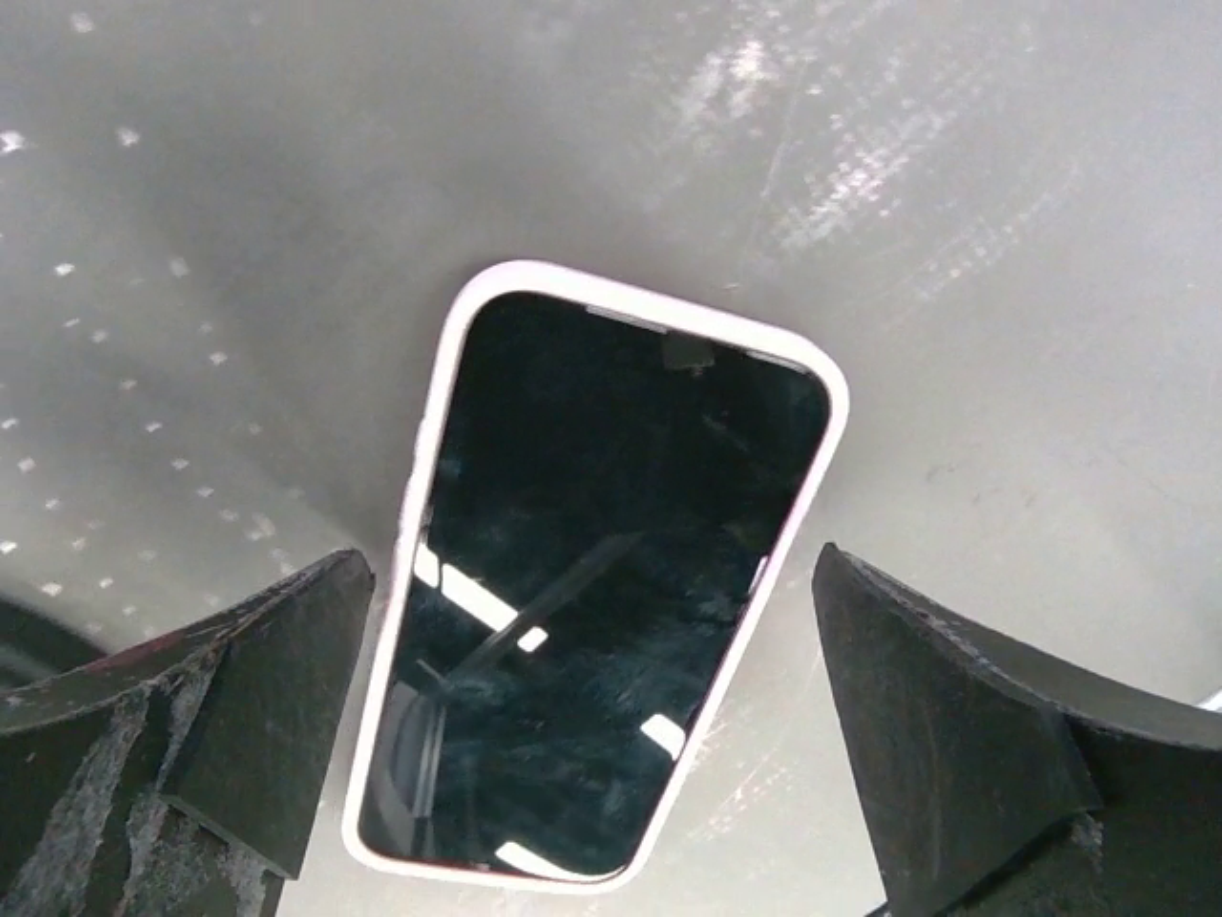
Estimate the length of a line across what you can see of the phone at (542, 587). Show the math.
Actual size ≈ 7.8 cm
Endpoints: (398, 549), (745, 641)
Size in the image = √((745 - 398)² + (641 - 549)²) = 359 px
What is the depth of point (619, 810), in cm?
18.6
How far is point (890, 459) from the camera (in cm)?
16.0
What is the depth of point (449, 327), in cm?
13.4
